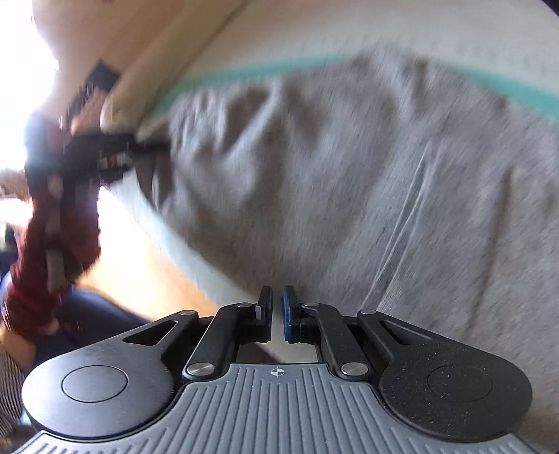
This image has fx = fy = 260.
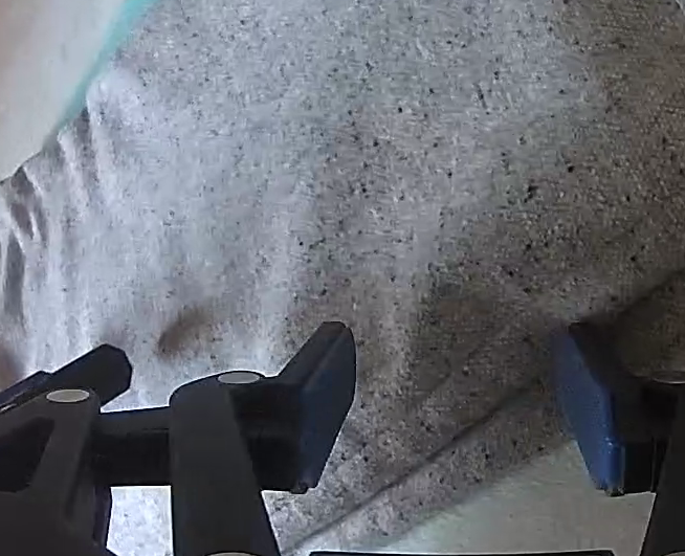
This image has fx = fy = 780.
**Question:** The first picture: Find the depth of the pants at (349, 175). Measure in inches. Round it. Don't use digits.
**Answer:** nine inches

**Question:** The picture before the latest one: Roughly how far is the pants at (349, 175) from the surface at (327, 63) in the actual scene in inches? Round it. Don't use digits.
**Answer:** seven inches

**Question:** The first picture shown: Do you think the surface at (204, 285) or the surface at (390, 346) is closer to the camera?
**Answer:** the surface at (390, 346)

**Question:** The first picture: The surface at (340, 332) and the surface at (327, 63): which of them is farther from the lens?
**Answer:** the surface at (327, 63)

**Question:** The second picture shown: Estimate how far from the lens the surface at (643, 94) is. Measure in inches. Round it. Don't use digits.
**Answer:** five inches

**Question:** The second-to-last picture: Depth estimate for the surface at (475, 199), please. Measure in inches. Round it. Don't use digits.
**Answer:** six inches

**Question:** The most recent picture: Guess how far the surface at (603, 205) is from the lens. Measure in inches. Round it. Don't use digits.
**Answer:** five inches

